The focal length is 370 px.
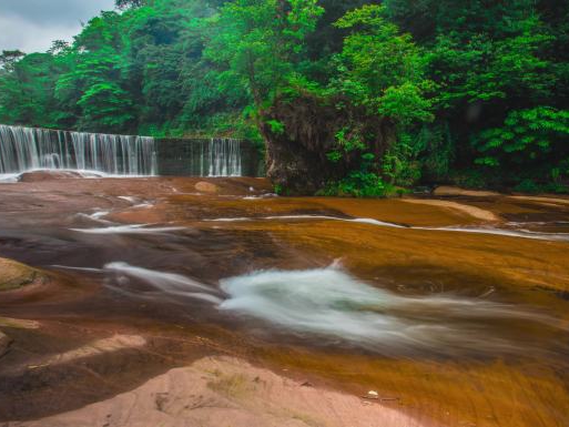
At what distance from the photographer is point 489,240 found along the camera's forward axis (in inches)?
205

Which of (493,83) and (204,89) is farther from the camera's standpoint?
(204,89)

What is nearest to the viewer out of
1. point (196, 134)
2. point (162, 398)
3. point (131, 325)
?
point (162, 398)

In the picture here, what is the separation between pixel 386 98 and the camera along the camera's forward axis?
34.5ft

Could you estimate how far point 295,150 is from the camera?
1170 centimetres

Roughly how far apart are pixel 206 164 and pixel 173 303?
1481 cm

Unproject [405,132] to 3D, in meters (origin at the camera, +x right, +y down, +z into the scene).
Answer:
(5.09, -3.40, 15.12)

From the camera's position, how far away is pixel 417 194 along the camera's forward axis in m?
13.2

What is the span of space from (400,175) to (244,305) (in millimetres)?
11621

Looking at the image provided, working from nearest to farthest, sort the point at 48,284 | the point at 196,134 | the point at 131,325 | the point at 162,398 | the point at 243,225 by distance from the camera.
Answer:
the point at 162,398 < the point at 131,325 < the point at 48,284 < the point at 243,225 < the point at 196,134

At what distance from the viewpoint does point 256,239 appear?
17.4ft

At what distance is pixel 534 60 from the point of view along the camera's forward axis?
12.8 m

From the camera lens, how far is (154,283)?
3.66 meters

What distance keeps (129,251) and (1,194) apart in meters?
5.37

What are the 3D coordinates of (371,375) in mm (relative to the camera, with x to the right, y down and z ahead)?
(479, 892, 2001)

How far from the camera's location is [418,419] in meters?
1.54

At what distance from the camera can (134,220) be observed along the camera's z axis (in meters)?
6.54

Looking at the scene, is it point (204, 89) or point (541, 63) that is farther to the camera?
point (204, 89)

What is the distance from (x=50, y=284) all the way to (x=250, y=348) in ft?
6.27

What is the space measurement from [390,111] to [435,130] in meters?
5.79

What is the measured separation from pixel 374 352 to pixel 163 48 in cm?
2833

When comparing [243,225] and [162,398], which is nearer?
[162,398]

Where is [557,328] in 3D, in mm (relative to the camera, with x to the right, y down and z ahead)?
(2071, 876, 2643)
